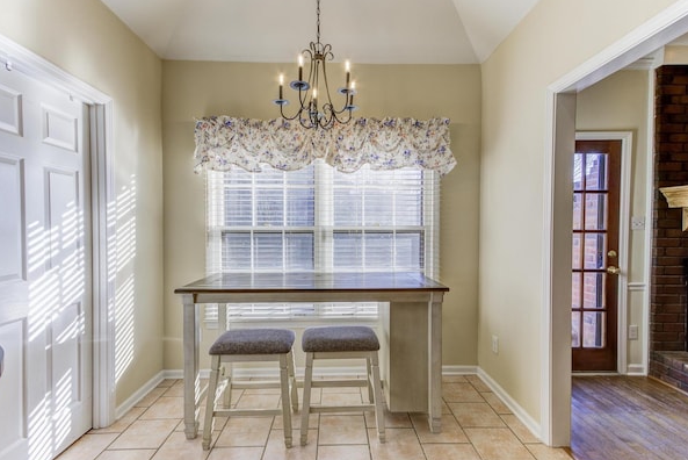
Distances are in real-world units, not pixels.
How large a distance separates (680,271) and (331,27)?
138 inches

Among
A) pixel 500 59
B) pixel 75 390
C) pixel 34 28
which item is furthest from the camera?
pixel 500 59

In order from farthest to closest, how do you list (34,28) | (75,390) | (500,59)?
(500,59)
(75,390)
(34,28)

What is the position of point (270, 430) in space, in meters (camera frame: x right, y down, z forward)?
(-0.45, 1.24, 2.39)

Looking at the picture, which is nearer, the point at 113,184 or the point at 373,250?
the point at 113,184

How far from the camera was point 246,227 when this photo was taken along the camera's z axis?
3.24 meters

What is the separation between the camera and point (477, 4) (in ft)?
8.98

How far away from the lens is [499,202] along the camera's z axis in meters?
2.91

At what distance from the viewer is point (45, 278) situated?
1996mm

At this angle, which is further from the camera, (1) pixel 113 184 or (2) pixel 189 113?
(2) pixel 189 113

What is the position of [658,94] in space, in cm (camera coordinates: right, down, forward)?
(263, -113, 328)

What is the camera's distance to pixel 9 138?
5.86 ft

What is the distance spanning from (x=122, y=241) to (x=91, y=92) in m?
0.93

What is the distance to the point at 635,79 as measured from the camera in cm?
332

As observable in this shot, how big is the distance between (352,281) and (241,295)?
0.69 metres

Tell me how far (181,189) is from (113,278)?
3.22ft

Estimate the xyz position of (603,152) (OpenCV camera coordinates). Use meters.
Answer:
(2.22, -0.66, 3.34)

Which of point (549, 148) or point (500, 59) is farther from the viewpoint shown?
point (500, 59)

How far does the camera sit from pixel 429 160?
10.2ft

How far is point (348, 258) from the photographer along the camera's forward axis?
10.8 feet

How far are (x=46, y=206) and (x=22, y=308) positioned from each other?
530mm

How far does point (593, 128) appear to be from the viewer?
3.30m

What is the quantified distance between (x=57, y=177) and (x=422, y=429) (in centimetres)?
256
